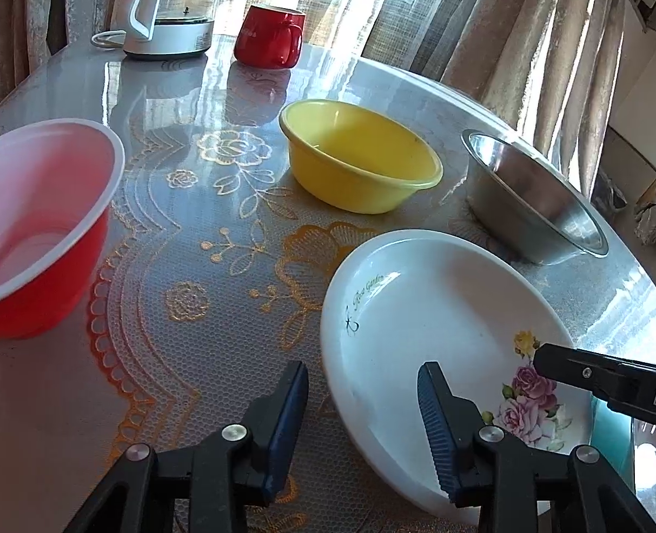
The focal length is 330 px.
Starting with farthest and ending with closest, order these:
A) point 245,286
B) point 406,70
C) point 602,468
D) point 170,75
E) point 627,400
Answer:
1. point 406,70
2. point 170,75
3. point 245,286
4. point 627,400
5. point 602,468

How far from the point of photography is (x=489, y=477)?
0.06 m

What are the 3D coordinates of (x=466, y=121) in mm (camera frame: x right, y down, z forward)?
(242, -263, 517)

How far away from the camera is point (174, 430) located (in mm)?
100

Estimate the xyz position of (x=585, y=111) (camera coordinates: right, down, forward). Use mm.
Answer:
(1055, -681, 966)

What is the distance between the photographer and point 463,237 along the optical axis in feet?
0.79

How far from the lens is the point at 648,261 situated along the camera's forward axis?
135.6 centimetres

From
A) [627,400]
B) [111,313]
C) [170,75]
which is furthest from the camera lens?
[170,75]

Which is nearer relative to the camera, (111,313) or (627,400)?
(627,400)

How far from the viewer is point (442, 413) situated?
0.08 meters

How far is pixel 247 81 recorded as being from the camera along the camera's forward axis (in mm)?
339

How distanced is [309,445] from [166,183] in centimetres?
16.7

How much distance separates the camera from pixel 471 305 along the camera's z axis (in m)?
0.18

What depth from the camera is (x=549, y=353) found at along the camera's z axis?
0.14 m

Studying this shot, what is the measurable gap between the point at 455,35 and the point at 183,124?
0.97 metres

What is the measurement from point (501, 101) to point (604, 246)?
2.824 ft

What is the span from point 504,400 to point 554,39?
1110 millimetres

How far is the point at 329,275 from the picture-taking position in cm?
17.3

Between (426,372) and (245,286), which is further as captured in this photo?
(245,286)

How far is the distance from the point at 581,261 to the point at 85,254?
0.43m

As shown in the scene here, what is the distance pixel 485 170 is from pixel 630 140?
240.4 cm

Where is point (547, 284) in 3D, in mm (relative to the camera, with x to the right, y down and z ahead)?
(188, 14, 241)

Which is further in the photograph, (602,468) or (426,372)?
(426,372)
